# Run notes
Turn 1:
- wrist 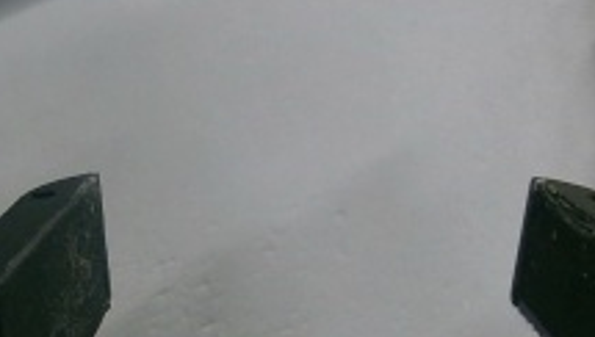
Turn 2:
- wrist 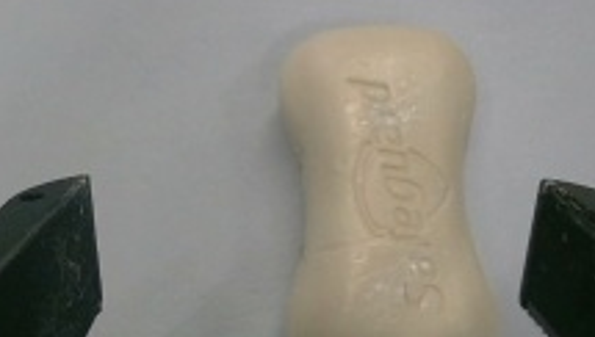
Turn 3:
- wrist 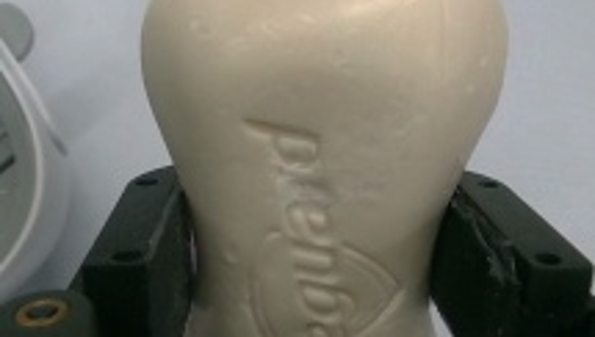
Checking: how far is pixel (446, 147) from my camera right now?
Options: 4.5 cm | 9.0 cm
9.0 cm
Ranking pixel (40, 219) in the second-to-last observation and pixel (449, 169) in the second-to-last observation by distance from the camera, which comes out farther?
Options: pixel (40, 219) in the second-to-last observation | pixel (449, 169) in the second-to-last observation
pixel (449, 169) in the second-to-last observation
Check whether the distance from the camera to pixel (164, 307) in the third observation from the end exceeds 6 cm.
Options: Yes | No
Yes
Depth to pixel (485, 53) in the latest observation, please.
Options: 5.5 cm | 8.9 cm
8.9 cm
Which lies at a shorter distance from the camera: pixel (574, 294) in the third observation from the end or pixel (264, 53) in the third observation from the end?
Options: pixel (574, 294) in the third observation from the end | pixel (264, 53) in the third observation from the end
pixel (574, 294) in the third observation from the end
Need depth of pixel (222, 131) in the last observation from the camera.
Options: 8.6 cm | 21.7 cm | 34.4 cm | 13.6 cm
8.6 cm
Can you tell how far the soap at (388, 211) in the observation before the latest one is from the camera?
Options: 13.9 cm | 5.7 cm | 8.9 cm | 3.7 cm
13.9 cm
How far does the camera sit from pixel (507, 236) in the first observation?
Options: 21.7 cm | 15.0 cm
15.0 cm
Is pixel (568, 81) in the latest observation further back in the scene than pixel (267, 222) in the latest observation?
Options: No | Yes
Yes
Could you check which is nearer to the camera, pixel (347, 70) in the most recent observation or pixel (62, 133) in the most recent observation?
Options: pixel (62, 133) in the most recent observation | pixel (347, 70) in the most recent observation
pixel (347, 70) in the most recent observation
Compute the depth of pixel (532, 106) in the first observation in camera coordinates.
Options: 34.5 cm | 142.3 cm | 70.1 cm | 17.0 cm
17.0 cm
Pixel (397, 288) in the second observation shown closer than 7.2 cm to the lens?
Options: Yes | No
No
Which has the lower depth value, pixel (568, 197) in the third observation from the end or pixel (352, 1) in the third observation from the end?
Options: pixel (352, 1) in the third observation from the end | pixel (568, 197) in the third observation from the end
pixel (568, 197) in the third observation from the end
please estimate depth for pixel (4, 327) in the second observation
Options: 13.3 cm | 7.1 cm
7.1 cm
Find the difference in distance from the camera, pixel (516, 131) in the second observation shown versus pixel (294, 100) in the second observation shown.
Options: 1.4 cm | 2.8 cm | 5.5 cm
2.8 cm
